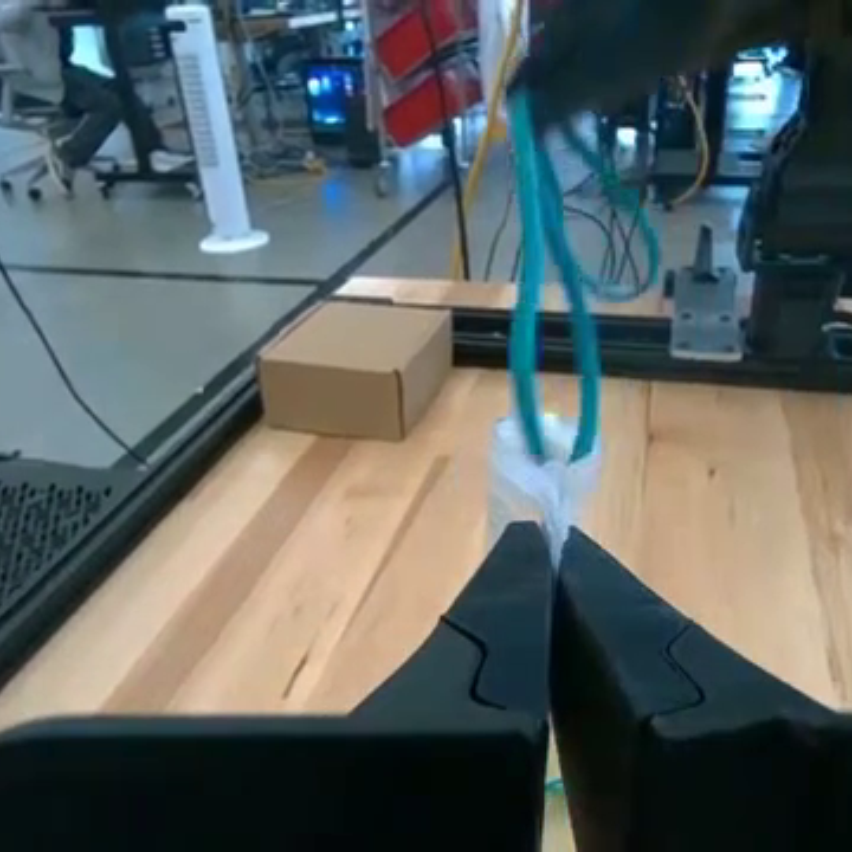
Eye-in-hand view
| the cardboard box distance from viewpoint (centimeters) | 49.6 |
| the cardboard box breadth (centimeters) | 13.0 |
